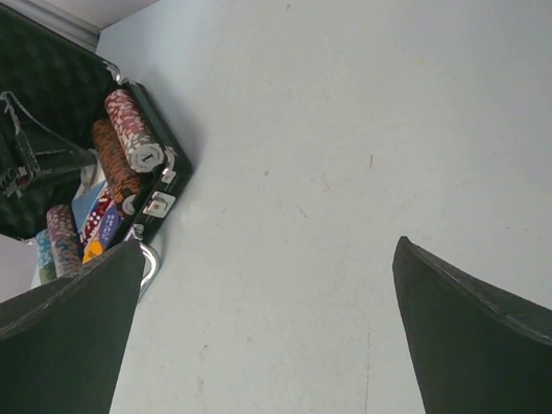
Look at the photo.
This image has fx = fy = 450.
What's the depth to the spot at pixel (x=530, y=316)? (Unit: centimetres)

About 8.6 cm.

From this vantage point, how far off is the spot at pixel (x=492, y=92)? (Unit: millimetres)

About 261 mm.

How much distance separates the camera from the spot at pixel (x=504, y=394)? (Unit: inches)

About 3.2 in from the camera.

